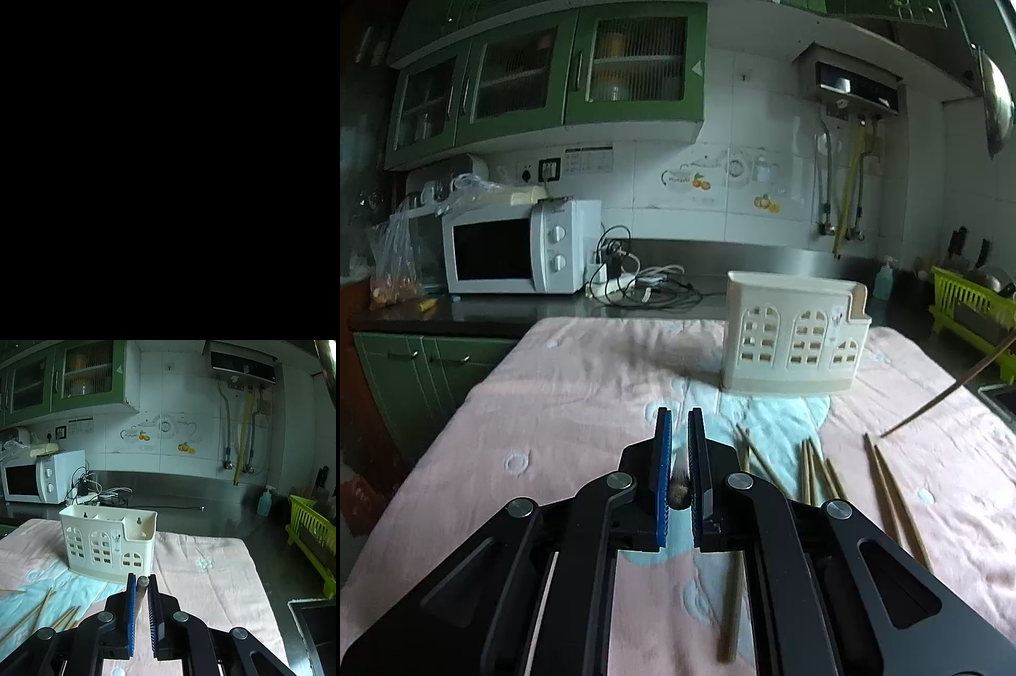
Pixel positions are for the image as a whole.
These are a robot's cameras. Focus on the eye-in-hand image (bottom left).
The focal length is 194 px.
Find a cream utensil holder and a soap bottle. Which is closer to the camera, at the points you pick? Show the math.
Cream utensil holder: at (108, 538), depth ~ 35.8 cm
Soap bottle: at (264, 501), depth ~ 83.5 cm
Depths: 35.8 < 83.5
Closer: cream utensil holder
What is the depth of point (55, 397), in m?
0.691
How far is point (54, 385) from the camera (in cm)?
66.1
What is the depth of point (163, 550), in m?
0.524
